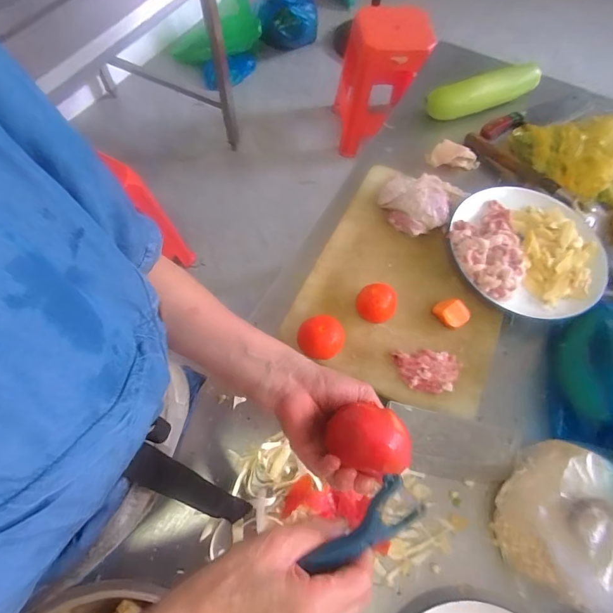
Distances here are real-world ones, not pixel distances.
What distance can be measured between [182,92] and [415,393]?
1.718 metres

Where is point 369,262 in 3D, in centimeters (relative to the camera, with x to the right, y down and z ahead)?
(10.4, -7.1, 61.8)

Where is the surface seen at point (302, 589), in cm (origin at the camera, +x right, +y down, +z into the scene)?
(-0.2, 17.6, 23.8)

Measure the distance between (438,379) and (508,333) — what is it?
161 mm

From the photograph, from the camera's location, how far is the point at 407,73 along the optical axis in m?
1.460

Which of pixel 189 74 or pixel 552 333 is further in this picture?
pixel 189 74

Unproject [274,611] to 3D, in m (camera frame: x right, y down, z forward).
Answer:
(-0.019, 0.183, 0.230)

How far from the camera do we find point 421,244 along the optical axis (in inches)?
25.08

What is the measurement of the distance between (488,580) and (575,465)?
0.178 meters

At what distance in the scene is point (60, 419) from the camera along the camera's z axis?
0.653ft

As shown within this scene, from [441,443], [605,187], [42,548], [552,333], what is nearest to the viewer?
[42,548]

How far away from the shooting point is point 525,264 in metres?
0.579

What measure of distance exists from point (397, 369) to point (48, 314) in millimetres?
441

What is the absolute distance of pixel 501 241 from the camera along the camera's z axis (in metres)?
0.578

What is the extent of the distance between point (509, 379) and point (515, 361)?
3.0 cm

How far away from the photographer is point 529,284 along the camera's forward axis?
60.4cm

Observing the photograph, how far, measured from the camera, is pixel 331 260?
0.615m

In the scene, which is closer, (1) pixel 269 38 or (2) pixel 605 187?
(2) pixel 605 187

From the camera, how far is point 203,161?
5.805ft

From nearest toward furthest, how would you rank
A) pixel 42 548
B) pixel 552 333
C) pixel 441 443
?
1. pixel 42 548
2. pixel 441 443
3. pixel 552 333

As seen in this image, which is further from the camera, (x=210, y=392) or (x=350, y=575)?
(x=210, y=392)

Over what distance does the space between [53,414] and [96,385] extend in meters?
0.027

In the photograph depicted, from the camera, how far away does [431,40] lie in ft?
4.557
